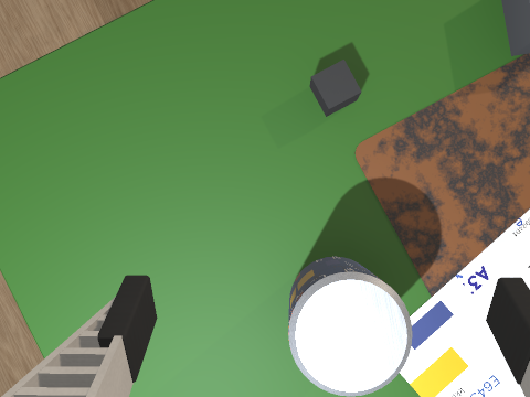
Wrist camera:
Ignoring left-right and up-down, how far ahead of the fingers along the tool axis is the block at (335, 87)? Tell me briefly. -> Roughly 0.259 m ahead of the tips.
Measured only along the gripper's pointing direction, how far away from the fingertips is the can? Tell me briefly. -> Still 0.103 m.
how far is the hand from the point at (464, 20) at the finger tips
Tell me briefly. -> Around 0.346 m to the point at (464, 20).
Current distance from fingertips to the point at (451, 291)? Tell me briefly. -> About 0.288 m.
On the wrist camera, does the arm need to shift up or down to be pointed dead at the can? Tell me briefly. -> Go down to aim at the can.
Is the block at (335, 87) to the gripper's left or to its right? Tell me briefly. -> Right, no doubt.
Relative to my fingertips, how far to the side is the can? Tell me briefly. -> Roughly 0.025 m to the right for the can.
